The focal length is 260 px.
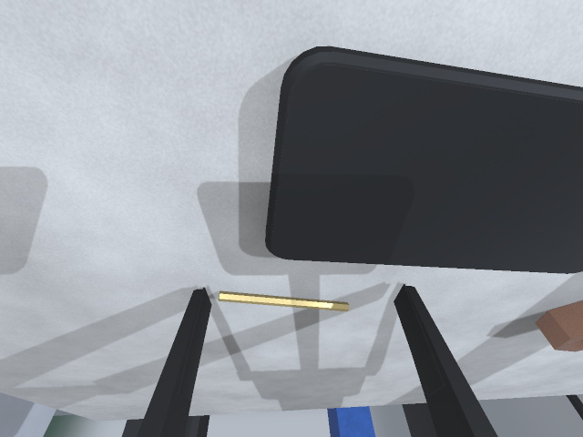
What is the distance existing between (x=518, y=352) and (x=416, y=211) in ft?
0.76

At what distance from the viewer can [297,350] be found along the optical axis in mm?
186

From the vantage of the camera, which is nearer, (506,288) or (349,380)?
(506,288)

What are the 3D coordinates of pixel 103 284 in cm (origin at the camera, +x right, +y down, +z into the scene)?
(-8.6, 3.0, 11.6)

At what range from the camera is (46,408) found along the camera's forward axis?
347 millimetres

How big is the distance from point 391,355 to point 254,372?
0.12 metres

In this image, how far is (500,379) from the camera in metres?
0.28

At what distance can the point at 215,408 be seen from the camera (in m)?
0.32

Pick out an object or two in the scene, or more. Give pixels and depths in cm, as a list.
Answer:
- nut (564, 327): 14.9 cm
- phone (425, 166): 6.9 cm

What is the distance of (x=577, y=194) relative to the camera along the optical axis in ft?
0.26

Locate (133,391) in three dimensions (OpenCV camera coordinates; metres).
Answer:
(-0.151, 0.165, 0.245)

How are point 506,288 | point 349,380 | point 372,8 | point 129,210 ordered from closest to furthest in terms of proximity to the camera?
point 372,8 → point 129,210 → point 506,288 → point 349,380

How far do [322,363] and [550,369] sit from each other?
0.24 meters

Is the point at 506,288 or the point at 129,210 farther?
the point at 506,288

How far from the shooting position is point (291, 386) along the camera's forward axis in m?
0.26

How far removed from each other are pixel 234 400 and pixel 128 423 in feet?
3.98

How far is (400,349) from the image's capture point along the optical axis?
0.19 m

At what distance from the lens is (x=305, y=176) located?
0.07 metres
